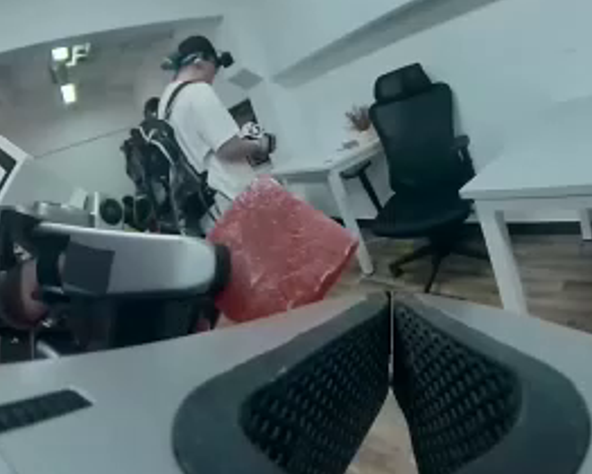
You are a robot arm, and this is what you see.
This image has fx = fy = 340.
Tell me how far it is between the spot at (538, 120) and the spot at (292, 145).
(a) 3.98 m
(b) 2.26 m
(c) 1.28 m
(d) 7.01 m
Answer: (b) 2.26 m
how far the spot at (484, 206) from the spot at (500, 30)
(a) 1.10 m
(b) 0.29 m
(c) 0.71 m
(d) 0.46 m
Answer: (a) 1.10 m
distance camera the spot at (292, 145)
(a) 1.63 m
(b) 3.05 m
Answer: (b) 3.05 m
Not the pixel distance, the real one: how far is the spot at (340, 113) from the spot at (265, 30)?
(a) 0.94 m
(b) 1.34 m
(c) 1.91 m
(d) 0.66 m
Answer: (a) 0.94 m
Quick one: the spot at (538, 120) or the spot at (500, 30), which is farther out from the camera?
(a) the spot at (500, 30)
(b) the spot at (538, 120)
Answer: (a) the spot at (500, 30)
